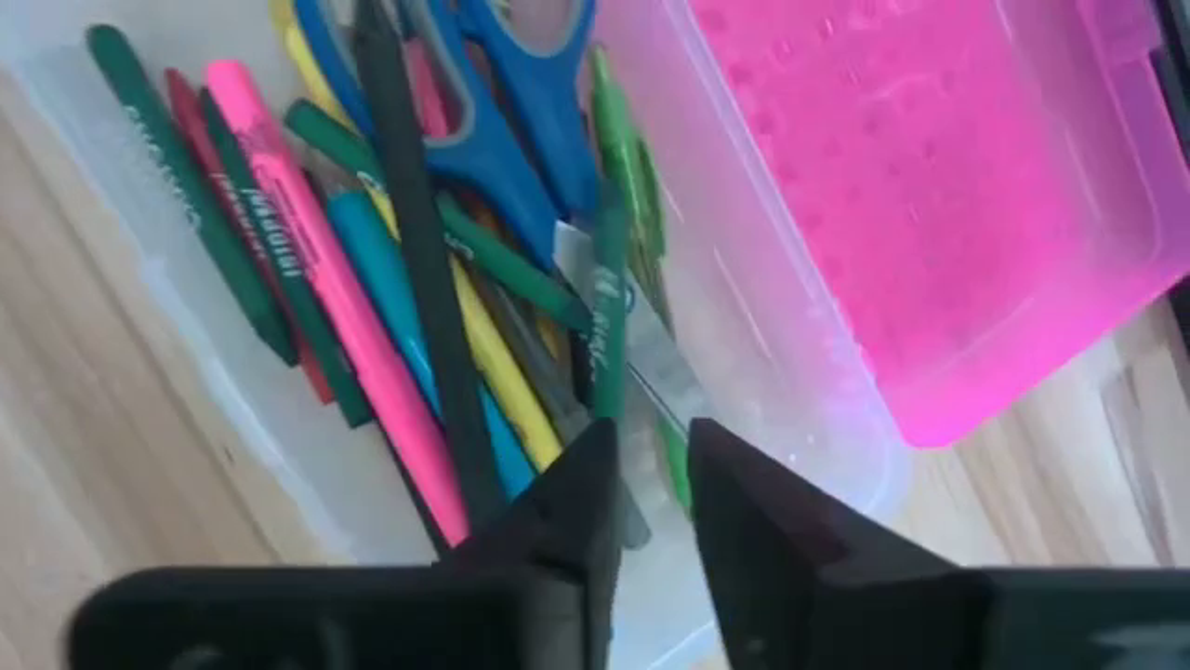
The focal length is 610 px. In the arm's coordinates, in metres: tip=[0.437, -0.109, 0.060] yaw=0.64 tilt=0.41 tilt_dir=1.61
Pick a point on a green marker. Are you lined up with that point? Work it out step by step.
Green marker: at (311, 319)
Going straight down, the gripper lands at: (595, 408)
Gap right in the image ≈ -0.067 m
Gap up in the image ≈ 0.022 m
Image right, in the arm's axes = (cos(yaw), sin(yaw)) = (cos(0.64), sin(0.64)) = (0.802, 0.597)
Image up, in the arm's axes = (-sin(yaw), cos(yaw)) = (-0.597, 0.802)
Move = gap right × image right + gap up × image up = -0.067 × (0.802, 0.597) + 0.022 × (-0.597, 0.802) = (-0.067, -0.022) m
Goal = tip + move = (0.437, -0.109) + (-0.067, -0.022) = (0.370, -0.131) m
Distance to move = √((-0.067)² + (-0.022)²) = 0.071 m
Lined up (within 0.02 m)? 0.071 ≥ 0.02, so no
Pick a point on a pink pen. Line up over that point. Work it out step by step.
Pink pen: at (402, 412)
Going straight down, the gripper lands at: (595, 408)
Gap right in the image ≈ -0.047 m
Gap up in the image ≈ 0.001 m
Image right, in the arm's axes = (cos(yaw), sin(yaw)) = (cos(0.64), sin(0.64)) = (0.802, 0.597)
Image up, in the arm's axes = (-sin(yaw), cos(yaw)) = (-0.597, 0.802)
Move = gap right × image right + gap up × image up = -0.047 × (0.802, 0.597) + 0.001 × (-0.597, 0.802) = (-0.038, -0.027) m
Goal = tip + move = (0.437, -0.109) + (-0.038, -0.027) = (0.399, -0.136) m
Distance to move = √((-0.038)² + (-0.027)²) = 0.047 m
Lined up to begin with (within 0.02 m)? 0.047 ≥ 0.02, so no
